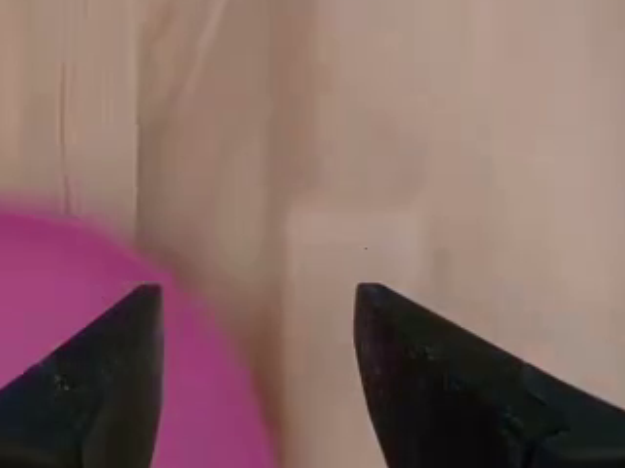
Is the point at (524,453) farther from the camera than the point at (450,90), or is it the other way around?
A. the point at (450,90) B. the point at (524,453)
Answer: A.
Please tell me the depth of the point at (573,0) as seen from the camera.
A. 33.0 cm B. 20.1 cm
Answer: B.
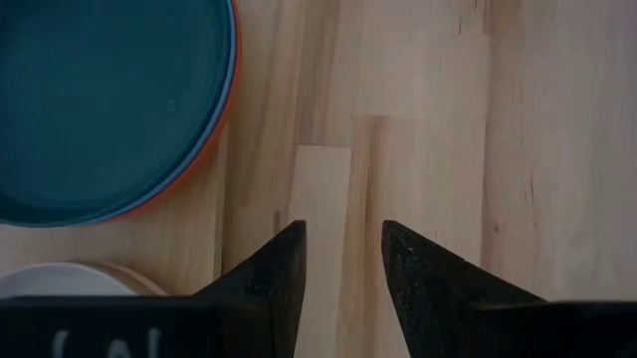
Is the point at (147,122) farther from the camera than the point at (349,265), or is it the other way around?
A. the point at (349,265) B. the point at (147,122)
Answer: A.
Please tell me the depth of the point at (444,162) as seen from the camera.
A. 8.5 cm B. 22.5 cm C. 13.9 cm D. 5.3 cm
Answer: B.
